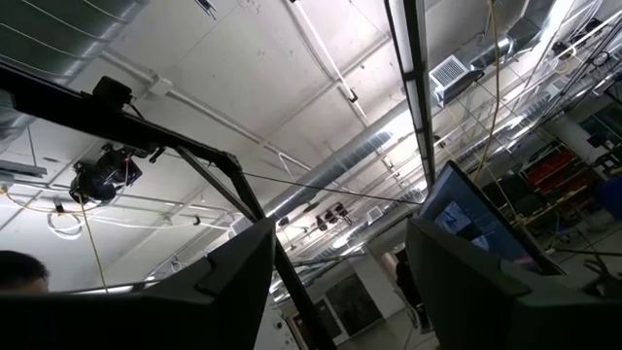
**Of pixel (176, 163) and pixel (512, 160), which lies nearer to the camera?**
Pixel (176, 163)

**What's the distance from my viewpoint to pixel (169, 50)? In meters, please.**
2.06 m

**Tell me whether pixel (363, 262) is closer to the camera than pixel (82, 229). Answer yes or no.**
No

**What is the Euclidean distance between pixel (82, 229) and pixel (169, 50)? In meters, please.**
1.95 m

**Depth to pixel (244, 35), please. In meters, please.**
2.25 m

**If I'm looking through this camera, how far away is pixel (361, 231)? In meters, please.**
5.83 m

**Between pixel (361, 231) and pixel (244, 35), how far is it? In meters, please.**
4.34 m

